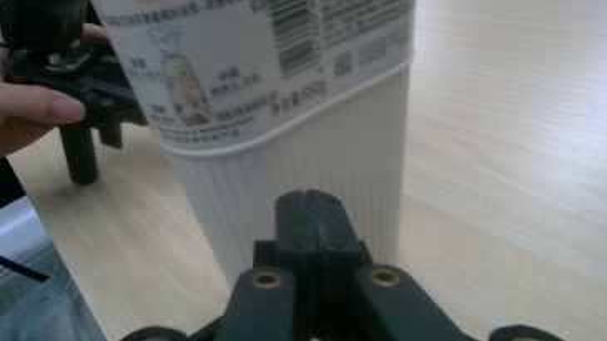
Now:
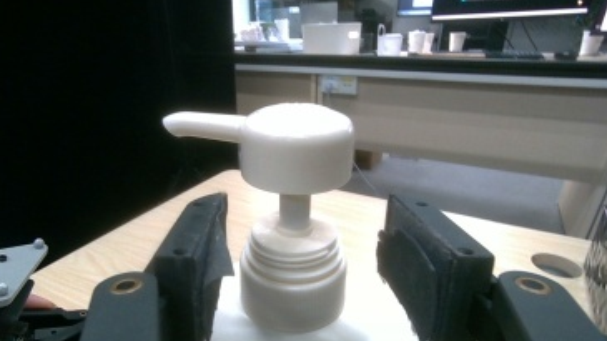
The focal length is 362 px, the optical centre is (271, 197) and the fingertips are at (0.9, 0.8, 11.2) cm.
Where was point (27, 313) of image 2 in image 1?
[88, 40]
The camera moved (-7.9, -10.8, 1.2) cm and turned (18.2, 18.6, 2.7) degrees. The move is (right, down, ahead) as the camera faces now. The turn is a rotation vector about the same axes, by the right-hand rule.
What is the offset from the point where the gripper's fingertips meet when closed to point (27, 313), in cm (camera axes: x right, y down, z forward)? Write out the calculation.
In image 1: (88, 40)
Lens distortion: small
With the camera's turn undone = (88, 40) rotated by (-18.2, -18.6, -2.7) degrees = (-74, 155)
Disparity in y = 155 - 313 = -158 px
Pixels from centre = 155 - 197 = -42 px
Depth = (focal length * move down - pixels from centre * move ahead) / disparity = (362 * (-10.8) - (-42) * 1.2) / (-158) = (-3909.6 - (-50.4)) / (-158) = -3859.2 / (-158) = 24.4 cm
Right of the camera ~ -16.6 cm
Down from the camera ~ 7.9 cm
From the fingertips = (right, down, depth) - fingertips = (-16.6, 7.9, 24.4) - (0.9, 0.8, 11.2) = (-17.5, 7.1, 13.2) cm
Would closing now pinch that exact spot? no
